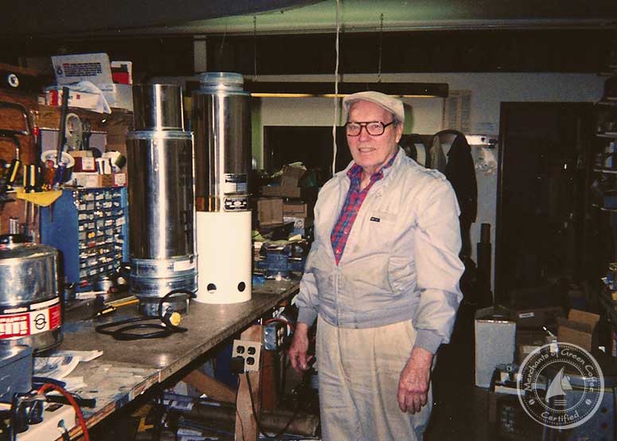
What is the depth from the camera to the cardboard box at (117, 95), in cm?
293.4
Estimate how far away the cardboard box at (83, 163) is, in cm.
258.8
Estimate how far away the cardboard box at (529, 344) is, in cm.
434.0
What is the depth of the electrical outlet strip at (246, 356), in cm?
247.5
